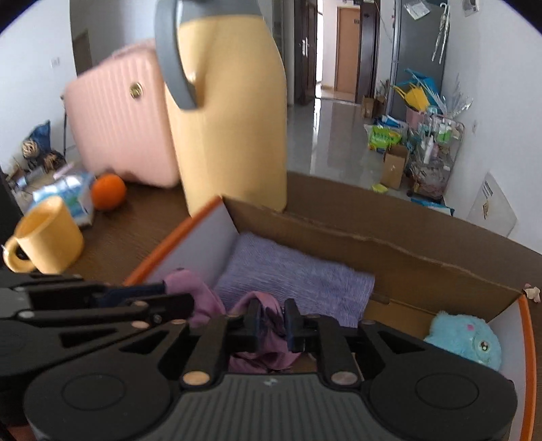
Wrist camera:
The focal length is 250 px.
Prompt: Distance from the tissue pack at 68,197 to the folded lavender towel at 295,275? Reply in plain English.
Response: The estimated distance from the tissue pack at 68,197 to the folded lavender towel at 295,275 is 37.4 cm.

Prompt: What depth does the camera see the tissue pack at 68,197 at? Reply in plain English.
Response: The depth of the tissue pack at 68,197 is 30.4 cm.

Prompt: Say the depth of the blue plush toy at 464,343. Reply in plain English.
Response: The scene depth at the blue plush toy at 464,343 is 15.7 cm.

